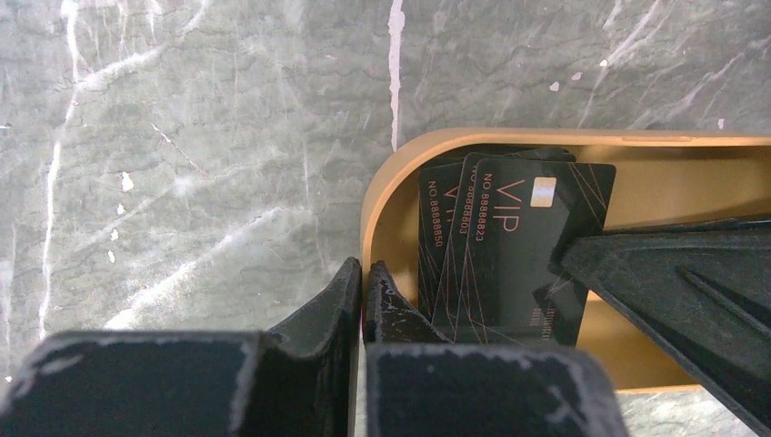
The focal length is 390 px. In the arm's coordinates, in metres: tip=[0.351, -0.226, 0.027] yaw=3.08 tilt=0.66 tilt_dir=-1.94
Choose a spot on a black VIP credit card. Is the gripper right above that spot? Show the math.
Black VIP credit card: pixel (539, 207)
Going straight down, the gripper lands at: (359, 248)
Gap right in the image ≈ 0.060 m
Gap up in the image ≈ 0.025 m
Image right, in the arm's axes = (cos(yaw), sin(yaw)) = (cos(3.08), sin(3.08)) = (-0.998, 0.062)
Image up, in the arm's axes = (-sin(yaw), cos(yaw)) = (-0.062, -0.998)
Move = gap right * image right + gap up * image up = 0.060 * (-0.998, 0.062) + 0.025 * (-0.062, -0.998) = (-0.061, -0.021) m
Target = tip + move = (0.351, -0.226) + (-0.061, -0.021) = (0.290, -0.247) m
Distance to move = sqrt((-0.061)^2 + (-0.021)^2) = 0.065 m
Lined up (within 0.02 m)? 0.065 >= 0.02, so no
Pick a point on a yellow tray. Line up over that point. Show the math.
Yellow tray: pixel (695, 175)
Going straight down, the gripper lands at: (359, 248)
Gap right in the image ≈ 0.145 m
Gap up in the image ≈ 0.032 m
Image right, in the arm's axes = (cos(yaw), sin(yaw)) = (cos(3.08), sin(3.08)) = (-0.998, 0.062)
Image up, in the arm's axes = (-sin(yaw), cos(yaw)) = (-0.062, -0.998)
Move = gap right * image right + gap up * image up = 0.145 * (-0.998, 0.062) + 0.032 * (-0.062, -0.998) = (-0.147, -0.023) m
Target = tip + move = (0.351, -0.226) + (-0.147, -0.023) = (0.204, -0.249) m
Distance to move = sqrt((-0.147)^2 + (-0.023)^2) = 0.149 m
Lined up before the move (within 0.02 m)? 0.149 >= 0.02, so no
